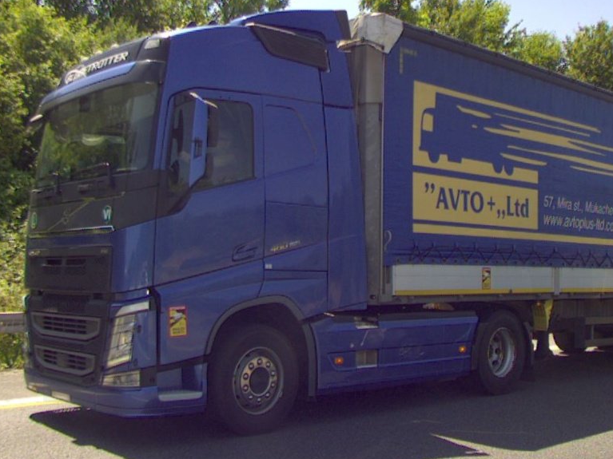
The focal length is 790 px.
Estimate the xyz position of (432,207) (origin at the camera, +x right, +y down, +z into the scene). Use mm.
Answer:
(1388, -224, 8754)

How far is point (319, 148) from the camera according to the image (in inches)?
304

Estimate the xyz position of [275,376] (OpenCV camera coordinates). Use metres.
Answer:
(-0.28, 1.31, 7.26)

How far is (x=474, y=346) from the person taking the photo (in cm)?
911

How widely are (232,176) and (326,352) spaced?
1.86 m

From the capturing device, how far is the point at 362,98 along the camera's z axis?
8.11 m

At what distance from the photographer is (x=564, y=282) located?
10.6 meters

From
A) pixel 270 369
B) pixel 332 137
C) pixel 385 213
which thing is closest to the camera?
pixel 270 369

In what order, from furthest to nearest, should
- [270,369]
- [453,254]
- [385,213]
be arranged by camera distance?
1. [453,254]
2. [385,213]
3. [270,369]

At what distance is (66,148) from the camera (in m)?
8.20

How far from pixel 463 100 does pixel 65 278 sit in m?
4.80

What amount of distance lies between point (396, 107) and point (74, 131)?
3.39m

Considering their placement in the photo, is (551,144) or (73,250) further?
(551,144)

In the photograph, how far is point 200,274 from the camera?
22.1 ft

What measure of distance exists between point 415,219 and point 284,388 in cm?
239

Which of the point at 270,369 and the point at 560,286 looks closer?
the point at 270,369

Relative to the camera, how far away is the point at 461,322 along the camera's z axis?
9.07 m

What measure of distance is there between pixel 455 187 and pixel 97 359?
4324 mm

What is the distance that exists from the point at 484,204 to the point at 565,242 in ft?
6.05

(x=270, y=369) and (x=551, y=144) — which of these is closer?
(x=270, y=369)

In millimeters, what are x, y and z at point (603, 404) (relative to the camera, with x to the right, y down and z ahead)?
(3295, 1874, 8813)

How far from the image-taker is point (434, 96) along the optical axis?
8777 millimetres

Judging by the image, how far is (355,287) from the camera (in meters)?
8.00
